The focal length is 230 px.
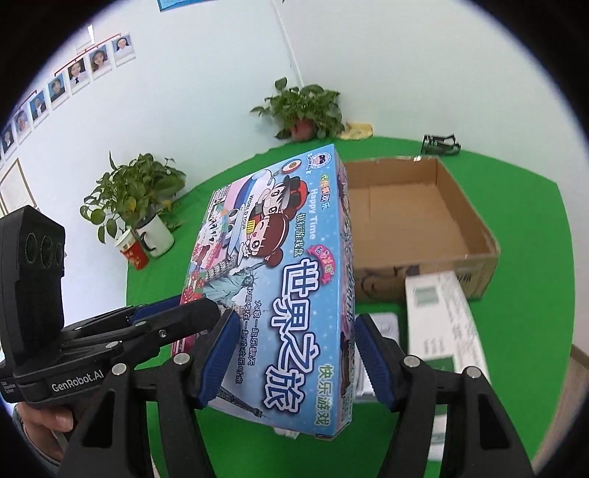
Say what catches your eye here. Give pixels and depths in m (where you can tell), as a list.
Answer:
- white mug (155,235): 0.533 m
- cardboard box (482,250)
- red cup (134,253): 0.518 m

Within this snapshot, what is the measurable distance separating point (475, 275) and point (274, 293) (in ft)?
0.757

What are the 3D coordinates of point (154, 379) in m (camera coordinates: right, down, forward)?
(-0.051, 0.044, 0.060)

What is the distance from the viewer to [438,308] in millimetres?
173

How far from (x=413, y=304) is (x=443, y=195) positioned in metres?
0.328

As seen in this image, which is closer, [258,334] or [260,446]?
[258,334]

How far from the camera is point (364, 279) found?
23.7cm

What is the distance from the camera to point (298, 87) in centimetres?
103.0

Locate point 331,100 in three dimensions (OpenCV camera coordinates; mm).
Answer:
(181, -773, 934)

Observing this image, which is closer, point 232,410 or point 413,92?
point 232,410

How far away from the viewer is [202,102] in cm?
85.6

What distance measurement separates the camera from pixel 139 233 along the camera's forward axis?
0.511m

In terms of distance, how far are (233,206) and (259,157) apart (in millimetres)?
1036

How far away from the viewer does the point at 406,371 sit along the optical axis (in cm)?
6.6

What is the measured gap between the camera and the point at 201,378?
0.064 meters

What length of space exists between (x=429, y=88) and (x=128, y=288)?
120.5cm

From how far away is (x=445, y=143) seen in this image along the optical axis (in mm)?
616

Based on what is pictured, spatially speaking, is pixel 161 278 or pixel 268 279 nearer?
pixel 268 279
